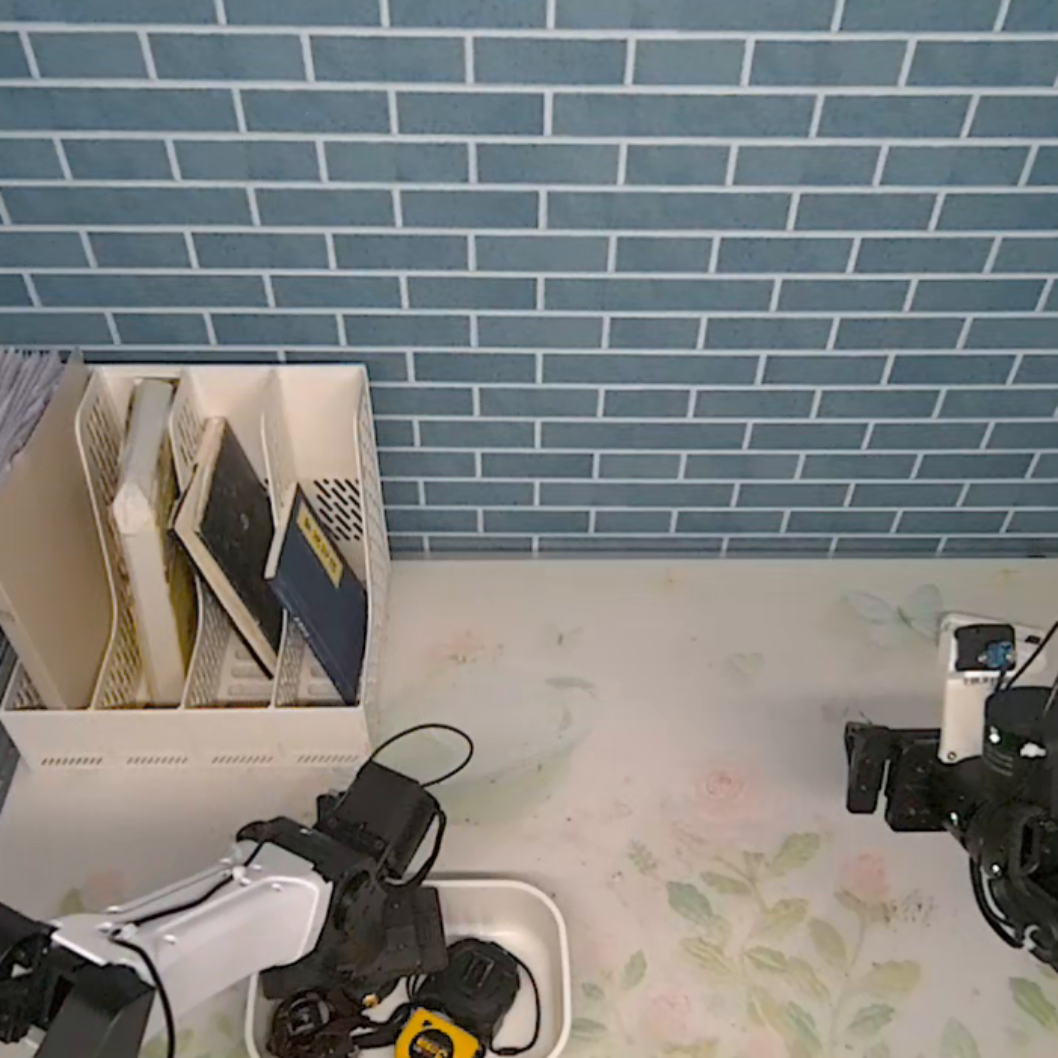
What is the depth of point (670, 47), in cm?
85.8
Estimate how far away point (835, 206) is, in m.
0.955
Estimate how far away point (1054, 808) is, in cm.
62.0
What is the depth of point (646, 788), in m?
1.051
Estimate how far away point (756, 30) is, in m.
0.846
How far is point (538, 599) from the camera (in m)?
1.208
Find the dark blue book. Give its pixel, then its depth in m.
(320, 587), 1.081 m
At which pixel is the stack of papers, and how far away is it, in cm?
(14, 390), 94.4 cm
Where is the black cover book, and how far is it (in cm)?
(225, 527), 100.9 cm
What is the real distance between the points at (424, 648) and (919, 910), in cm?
53.7
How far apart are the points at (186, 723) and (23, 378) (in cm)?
33.0
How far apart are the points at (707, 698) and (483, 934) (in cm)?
34.9
